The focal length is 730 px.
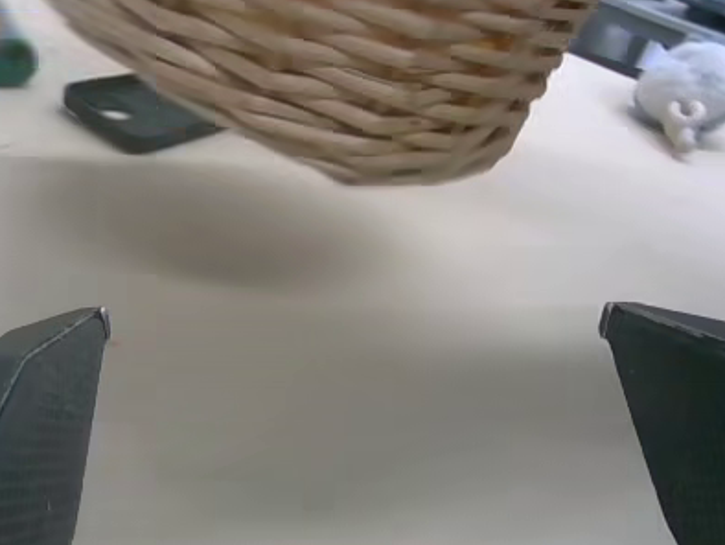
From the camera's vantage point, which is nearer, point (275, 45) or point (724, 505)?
point (724, 505)

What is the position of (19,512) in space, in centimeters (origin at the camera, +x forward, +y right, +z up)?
(6.5, -3.2, -2.3)

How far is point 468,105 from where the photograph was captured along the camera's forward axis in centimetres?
22.3

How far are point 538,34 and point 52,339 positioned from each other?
18.6cm

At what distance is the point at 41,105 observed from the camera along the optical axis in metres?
0.386

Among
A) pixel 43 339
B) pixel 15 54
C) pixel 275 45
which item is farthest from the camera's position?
pixel 15 54

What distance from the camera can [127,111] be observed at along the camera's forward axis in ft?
1.283

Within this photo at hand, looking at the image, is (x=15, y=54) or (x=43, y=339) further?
(x=15, y=54)

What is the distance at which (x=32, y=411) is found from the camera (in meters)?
0.070

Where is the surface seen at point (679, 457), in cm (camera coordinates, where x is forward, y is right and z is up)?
(8.8, 3.6, -2.1)

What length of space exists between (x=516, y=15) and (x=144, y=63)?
0.107 metres

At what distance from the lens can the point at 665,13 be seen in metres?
1.115

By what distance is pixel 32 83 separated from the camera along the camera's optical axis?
0.406 metres

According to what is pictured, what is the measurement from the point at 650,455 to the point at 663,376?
11 millimetres

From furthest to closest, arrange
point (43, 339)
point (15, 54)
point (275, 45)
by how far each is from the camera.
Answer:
point (15, 54) → point (275, 45) → point (43, 339)

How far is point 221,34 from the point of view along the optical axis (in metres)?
0.195

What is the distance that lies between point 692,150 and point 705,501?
0.608 m

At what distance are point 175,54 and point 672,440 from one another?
6.38 inches

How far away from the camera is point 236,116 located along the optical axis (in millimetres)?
205

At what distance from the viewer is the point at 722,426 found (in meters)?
0.080

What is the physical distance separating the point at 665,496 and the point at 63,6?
212 millimetres

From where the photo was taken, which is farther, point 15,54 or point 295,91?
point 15,54

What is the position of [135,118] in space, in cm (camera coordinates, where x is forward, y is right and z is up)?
(38.7, -12.4, 8.4)
